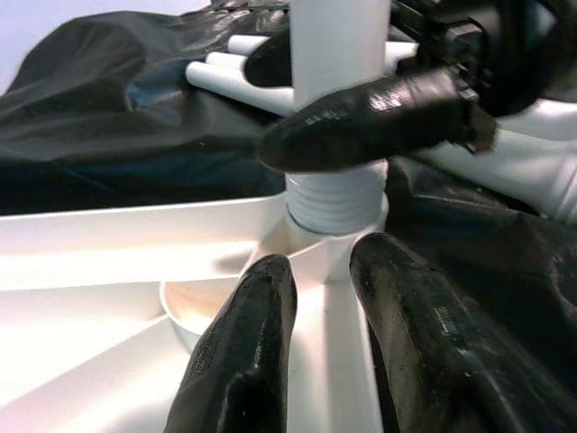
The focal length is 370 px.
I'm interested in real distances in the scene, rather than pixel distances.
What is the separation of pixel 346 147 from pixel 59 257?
174mm

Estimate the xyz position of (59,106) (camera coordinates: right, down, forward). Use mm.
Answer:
(-218, -101, 334)

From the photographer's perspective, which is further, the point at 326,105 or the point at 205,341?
the point at 326,105

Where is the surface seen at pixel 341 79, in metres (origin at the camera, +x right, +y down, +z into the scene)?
(0.017, -0.052, 0.140)

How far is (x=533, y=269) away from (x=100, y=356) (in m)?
0.216

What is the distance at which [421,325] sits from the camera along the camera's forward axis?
0.202 ft

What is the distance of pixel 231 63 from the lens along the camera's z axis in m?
0.377

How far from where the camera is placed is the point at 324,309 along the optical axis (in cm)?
17.5

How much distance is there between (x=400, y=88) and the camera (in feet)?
0.388

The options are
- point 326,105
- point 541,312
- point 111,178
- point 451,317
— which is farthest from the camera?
point 111,178

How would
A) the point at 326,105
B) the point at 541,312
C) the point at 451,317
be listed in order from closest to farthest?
1. the point at 451,317
2. the point at 326,105
3. the point at 541,312

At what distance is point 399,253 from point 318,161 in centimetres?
5.2

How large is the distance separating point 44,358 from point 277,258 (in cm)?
14.0

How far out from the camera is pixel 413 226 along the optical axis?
0.733ft

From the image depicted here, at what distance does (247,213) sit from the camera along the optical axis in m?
0.190

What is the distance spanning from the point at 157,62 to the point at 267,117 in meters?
0.154

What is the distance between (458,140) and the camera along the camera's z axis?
0.126 meters

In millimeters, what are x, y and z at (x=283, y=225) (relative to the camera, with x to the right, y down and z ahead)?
(-6, 4, 184)

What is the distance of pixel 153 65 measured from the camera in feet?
1.256

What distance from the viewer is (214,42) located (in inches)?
18.17

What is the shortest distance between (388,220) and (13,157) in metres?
0.255

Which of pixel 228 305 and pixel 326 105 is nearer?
pixel 228 305

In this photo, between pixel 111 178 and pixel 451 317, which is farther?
pixel 111 178
